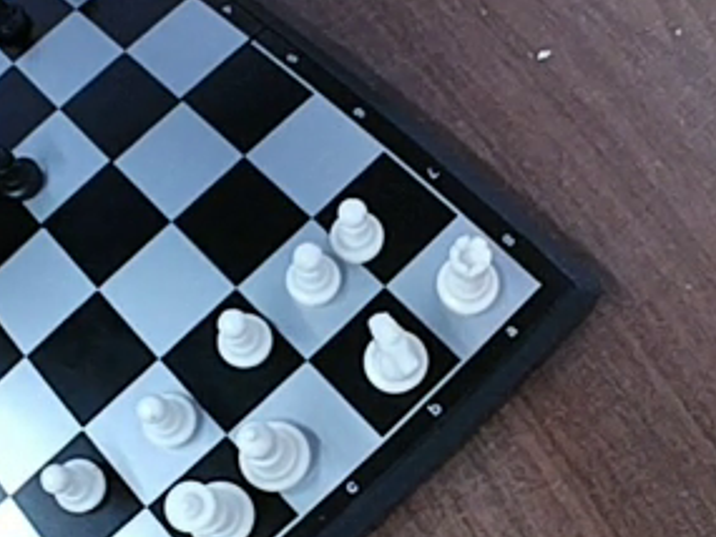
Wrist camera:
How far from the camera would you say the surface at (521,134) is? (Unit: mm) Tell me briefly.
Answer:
The surface at (521,134) sits 283 millimetres from the camera.
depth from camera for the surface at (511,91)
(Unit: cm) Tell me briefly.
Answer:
Relative to the camera, the surface at (511,91) sits at a depth of 29.0 centimetres.
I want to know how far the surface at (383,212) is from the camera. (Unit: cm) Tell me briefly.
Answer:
Seen from the camera, the surface at (383,212) lies at a depth of 26.0 centimetres.
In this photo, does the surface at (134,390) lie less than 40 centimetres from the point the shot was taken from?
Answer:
Yep.
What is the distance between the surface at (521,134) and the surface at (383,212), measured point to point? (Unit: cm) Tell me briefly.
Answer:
Going straight from the surface at (521,134) to the surface at (383,212) covers 6.0 centimetres.
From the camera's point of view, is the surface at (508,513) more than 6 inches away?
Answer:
Yep.
